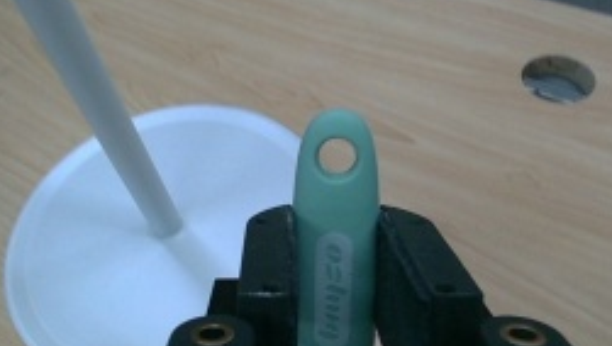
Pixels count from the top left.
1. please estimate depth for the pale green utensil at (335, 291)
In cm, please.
Roughly 10.5 cm.
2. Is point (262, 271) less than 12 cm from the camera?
yes
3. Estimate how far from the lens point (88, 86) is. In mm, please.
Roughly 231 mm from the viewpoint.
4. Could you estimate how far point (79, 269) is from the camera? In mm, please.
The depth is 310 mm.
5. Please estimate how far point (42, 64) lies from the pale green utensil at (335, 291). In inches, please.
About 17.1 in, straight-line.
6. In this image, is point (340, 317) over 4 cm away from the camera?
yes
